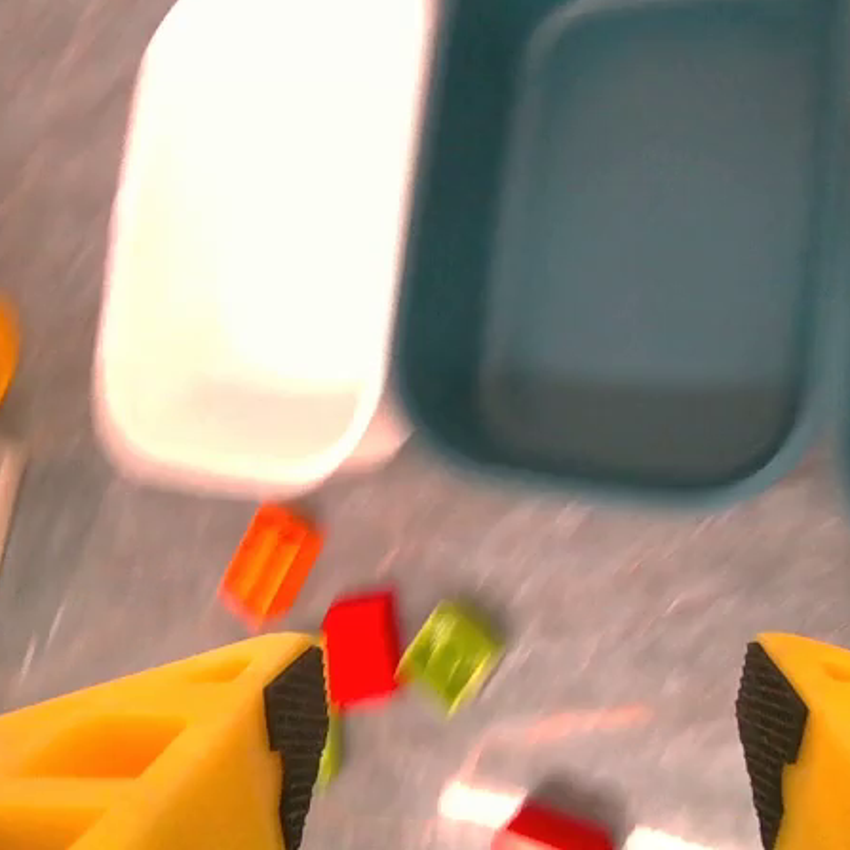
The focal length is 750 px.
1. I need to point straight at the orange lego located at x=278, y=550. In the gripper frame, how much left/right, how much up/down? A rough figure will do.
left by 5 inches and down by 6 inches
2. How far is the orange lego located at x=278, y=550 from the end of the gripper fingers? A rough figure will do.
12 inches
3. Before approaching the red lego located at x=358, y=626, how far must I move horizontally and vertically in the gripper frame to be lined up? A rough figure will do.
left by 3 inches and down by 7 inches
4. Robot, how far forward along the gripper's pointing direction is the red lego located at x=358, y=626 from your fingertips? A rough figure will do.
7 inches
